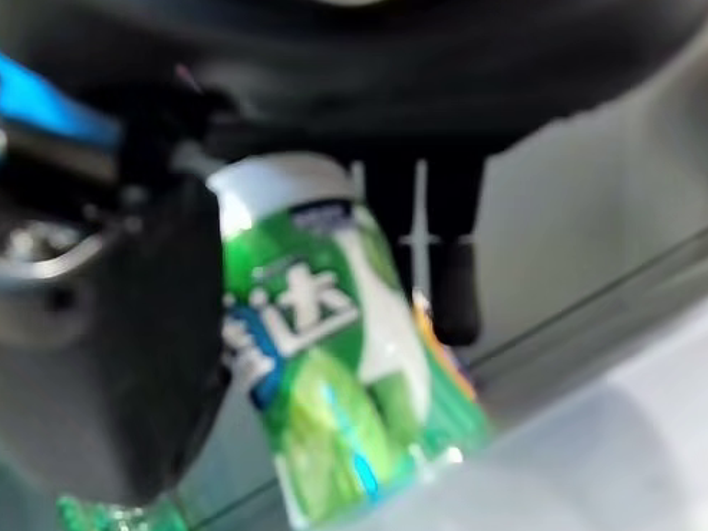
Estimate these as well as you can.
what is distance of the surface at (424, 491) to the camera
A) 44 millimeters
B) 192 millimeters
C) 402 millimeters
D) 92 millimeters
D)
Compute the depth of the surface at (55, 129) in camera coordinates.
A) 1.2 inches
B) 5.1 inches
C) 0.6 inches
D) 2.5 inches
D)
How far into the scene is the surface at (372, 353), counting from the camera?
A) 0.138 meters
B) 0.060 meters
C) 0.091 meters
C)
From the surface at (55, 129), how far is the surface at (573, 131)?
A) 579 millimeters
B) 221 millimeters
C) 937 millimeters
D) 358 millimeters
D)
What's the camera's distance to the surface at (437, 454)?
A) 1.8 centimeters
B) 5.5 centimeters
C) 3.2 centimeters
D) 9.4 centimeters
D)
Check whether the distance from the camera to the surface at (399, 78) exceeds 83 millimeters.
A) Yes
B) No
B)
